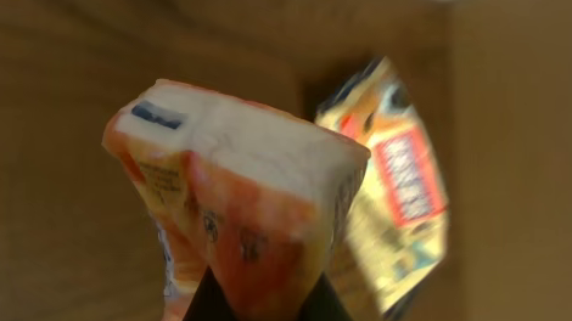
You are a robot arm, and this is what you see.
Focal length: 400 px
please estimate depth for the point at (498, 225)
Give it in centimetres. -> 48.2 centimetres
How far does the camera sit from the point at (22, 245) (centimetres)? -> 23.0 centimetres
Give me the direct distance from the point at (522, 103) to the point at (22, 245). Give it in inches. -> 19.5 inches
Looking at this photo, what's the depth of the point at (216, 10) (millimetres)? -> 310 millimetres
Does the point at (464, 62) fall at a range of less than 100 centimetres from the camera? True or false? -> true
